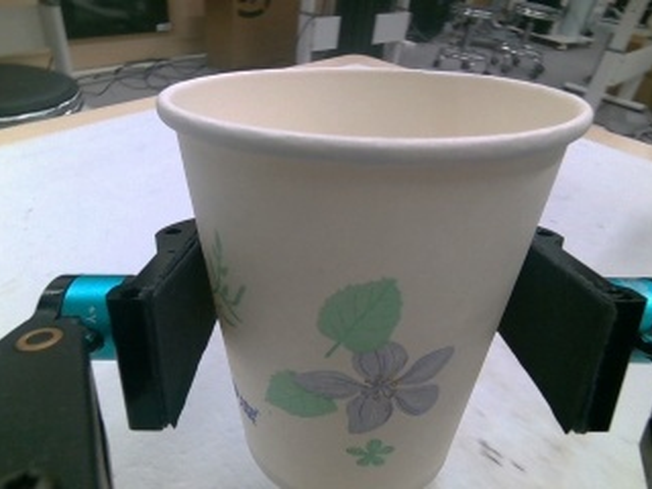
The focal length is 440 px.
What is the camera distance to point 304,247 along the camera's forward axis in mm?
65

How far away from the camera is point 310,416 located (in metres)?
0.084

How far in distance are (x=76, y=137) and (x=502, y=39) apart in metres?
4.175

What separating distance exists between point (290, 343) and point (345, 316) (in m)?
0.012

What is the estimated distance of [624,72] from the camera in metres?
2.331

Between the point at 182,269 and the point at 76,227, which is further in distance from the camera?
the point at 76,227

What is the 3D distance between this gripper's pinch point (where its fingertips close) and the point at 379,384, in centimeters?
4.0

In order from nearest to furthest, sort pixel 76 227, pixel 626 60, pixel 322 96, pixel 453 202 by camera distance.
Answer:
pixel 453 202
pixel 322 96
pixel 76 227
pixel 626 60

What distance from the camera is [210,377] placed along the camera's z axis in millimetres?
170

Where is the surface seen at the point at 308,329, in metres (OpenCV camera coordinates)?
(-0.003, 0.014, 0.073)

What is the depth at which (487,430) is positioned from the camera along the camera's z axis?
167 millimetres

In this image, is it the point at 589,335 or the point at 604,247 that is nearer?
the point at 589,335

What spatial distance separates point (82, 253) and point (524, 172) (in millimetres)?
215

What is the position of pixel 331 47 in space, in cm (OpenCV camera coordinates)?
(2.4, -99.3, 223.0)

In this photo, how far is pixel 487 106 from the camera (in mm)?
102

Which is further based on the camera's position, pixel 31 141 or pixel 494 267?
pixel 31 141

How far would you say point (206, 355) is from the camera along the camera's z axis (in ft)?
0.586

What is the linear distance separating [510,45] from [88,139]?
159.27 inches

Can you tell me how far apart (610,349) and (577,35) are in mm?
5466

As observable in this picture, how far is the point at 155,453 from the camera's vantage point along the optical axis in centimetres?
14.5

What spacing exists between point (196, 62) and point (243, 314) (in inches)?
112.08

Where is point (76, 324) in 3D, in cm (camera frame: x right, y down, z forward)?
(-3.9, 1.3, 6.8)

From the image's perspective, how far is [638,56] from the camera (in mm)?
2396

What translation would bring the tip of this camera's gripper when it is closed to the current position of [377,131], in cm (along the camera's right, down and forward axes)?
(0.8, -3.9, 1.0)

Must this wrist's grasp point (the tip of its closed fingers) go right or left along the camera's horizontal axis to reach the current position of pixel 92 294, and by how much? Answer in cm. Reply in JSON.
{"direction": "left", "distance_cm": 4.8}

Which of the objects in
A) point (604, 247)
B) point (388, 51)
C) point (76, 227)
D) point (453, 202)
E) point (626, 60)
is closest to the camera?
point (453, 202)

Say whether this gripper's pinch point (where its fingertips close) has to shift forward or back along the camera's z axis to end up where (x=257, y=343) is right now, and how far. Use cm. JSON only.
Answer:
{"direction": "back", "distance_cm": 3.3}
